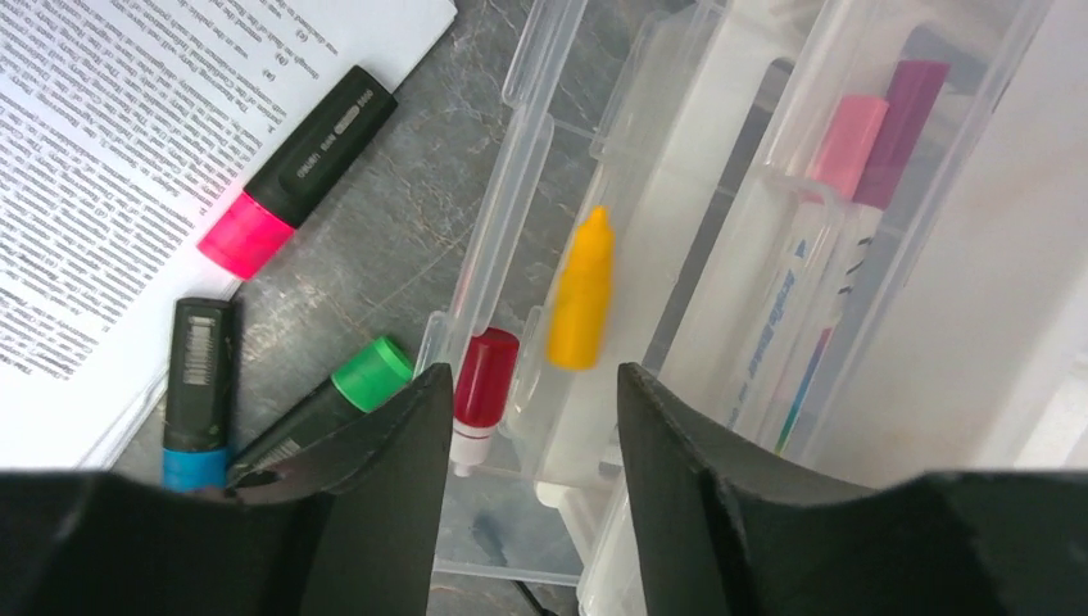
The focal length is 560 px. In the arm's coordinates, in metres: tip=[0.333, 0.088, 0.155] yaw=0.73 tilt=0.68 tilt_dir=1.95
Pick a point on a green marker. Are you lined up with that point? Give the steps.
Green marker: at (372, 377)
Going straight down, the gripper lands at: (463, 272)
Error right in the image ≈ -0.048 m
Error up in the image ≈ -0.048 m
Image right, in the arm's axes = (cos(yaw), sin(yaw)) = (cos(0.73), sin(0.73)) = (0.745, 0.667)
Image up, in the arm's axes = (-sin(yaw), cos(yaw)) = (-0.667, 0.745)
Move = error right × image right + error up × image up = -0.048 × (0.745, 0.667) + (-0.048) × (-0.667, 0.745) = (-0.004, -0.068) m
Target = tip + move = (0.333, 0.088) + (-0.004, -0.068) = (0.329, 0.020) m
Length of the move = √((-0.004)² + (-0.068)²) = 0.068 m
Lined up (within 0.02 m)? 0.068 ≥ 0.02, so no
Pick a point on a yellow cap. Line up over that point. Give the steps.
Yellow cap: at (579, 313)
Going straight down, the gripper lands at: (463, 272)
Error right in the image ≈ 0.040 m
Error up in the image ≈ -0.008 m
Image right, in the arm's axes = (cos(yaw), sin(yaw)) = (cos(0.73), sin(0.73)) = (0.745, 0.667)
Image up, in the arm's axes = (-sin(yaw), cos(yaw)) = (-0.667, 0.745)
Move = error right × image right + error up × image up = 0.040 × (0.745, 0.667) + (-0.008) × (-0.667, 0.745) = (0.035, 0.021) m
Target = tip + move = (0.333, 0.088) + (0.035, 0.021) = (0.368, 0.109) m
Length of the move = √(0.035² + 0.021²) = 0.041 m
Already lined up (within 0.02 m)? 0.041 ≥ 0.02, so no
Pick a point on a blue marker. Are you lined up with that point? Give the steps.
Blue marker: at (202, 345)
Going straight down, the gripper lands at: (463, 272)
Error right in the image ≈ -0.121 m
Error up in the image ≈ -0.026 m
Image right, in the arm's axes = (cos(yaw), sin(yaw)) = (cos(0.73), sin(0.73)) = (0.745, 0.667)
Image up, in the arm's axes = (-sin(yaw), cos(yaw)) = (-0.667, 0.745)
Move = error right × image right + error up × image up = -0.121 × (0.745, 0.667) + (-0.026) × (-0.667, 0.745) = (-0.073, -0.100) m
Target = tip + move = (0.333, 0.088) + (-0.073, -0.100) = (0.260, -0.012) m
Length of the move = √((-0.073)² + (-0.100)²) = 0.124 m
Lined up (within 0.02 m)? 0.124 ≥ 0.02, so no
